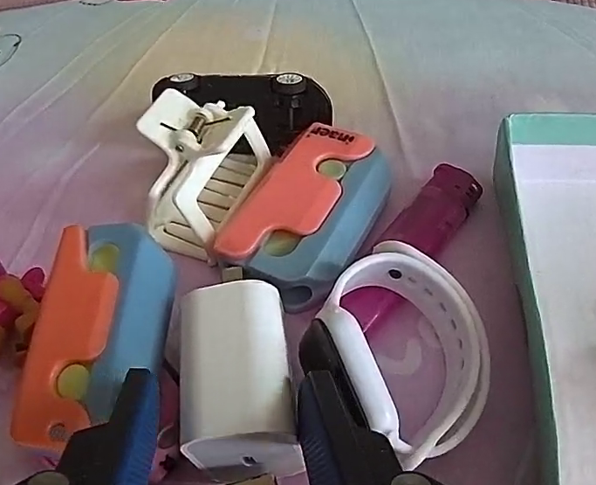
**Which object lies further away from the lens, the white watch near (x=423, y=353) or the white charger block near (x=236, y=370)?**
the white watch

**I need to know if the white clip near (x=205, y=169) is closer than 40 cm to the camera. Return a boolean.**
true

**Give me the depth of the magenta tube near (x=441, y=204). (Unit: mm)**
182 mm

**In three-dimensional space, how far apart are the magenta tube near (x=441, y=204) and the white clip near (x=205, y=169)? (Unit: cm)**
8.1 cm

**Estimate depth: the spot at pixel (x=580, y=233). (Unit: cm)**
17.5 cm

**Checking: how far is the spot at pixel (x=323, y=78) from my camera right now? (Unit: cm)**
24.6 cm

